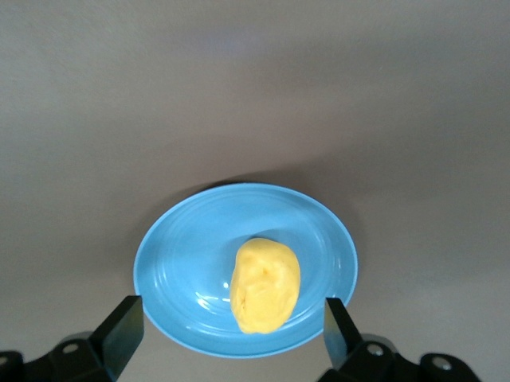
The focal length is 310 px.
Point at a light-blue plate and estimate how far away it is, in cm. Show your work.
Pixel: (185, 262)
Opposite edges: (134, 270), (357, 270)
Size in pixels = 357 - 134 = 223 px
Physical size ≈ 19.5 cm
Distance from the camera = focal length × physical size / size in pixels = 310 × 19.5 / 223 = 27.1 cm
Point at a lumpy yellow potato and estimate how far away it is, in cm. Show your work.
Pixel: (266, 278)
Opposite edges: (265, 239), (265, 333)
Size in pixels = 333 - 239 = 94 px
Physical size ≈ 8.2 cm
Distance from the camera = focal length × physical size / size in pixels = 310 × 8.2 / 94 = 27.0 cm
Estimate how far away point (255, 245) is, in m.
0.261
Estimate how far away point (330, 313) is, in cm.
13.4
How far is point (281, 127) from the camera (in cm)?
24.3
